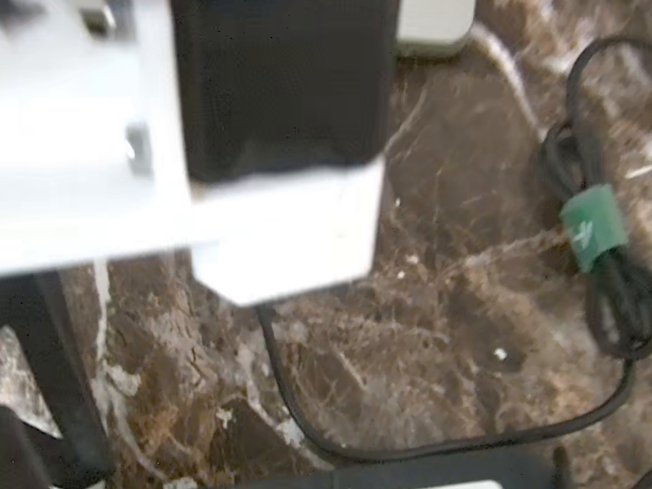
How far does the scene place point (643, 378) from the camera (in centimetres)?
19.5

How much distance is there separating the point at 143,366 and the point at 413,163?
0.12 meters

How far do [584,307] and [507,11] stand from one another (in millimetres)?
111

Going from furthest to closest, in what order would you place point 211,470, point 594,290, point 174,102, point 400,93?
point 400,93 > point 594,290 > point 211,470 > point 174,102

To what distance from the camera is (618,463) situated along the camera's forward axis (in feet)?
0.61

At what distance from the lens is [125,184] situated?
0.08 metres

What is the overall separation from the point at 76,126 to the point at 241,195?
0.086 ft

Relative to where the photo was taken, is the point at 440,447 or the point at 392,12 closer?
the point at 392,12

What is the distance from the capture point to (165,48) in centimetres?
7.3

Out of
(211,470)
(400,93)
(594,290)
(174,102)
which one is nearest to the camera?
(174,102)

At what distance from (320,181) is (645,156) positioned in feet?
0.58

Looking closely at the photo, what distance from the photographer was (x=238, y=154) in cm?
8.0

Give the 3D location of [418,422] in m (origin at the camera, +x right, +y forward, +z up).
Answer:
(0.028, 0.186, -0.052)

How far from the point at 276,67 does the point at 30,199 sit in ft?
0.12

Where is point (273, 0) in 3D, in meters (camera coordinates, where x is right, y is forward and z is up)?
(-0.007, 0.072, 0.026)

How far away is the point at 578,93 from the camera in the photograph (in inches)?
9.15

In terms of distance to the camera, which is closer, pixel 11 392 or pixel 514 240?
pixel 11 392

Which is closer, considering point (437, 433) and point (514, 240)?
point (437, 433)

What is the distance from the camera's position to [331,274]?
0.10 meters

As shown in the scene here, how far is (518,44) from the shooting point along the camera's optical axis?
24.1cm

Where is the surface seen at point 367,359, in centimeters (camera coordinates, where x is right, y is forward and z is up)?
(1.2, 19.3, -3.5)

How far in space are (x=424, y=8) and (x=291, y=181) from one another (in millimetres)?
166

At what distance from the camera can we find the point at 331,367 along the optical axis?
0.629 feet
